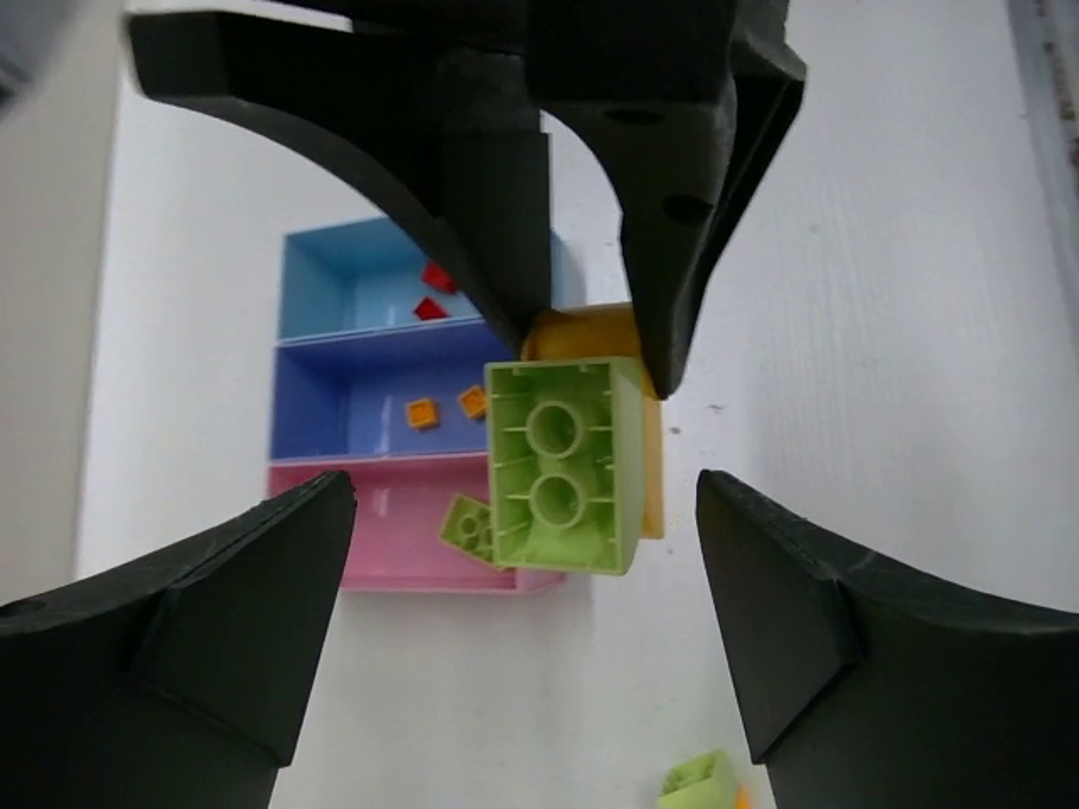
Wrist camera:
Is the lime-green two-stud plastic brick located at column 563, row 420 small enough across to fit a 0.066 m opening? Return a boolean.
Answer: True
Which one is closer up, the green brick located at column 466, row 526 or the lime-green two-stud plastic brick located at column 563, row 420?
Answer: Should be the lime-green two-stud plastic brick.
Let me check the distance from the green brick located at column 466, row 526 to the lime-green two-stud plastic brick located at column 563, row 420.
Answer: approx 10.3 in
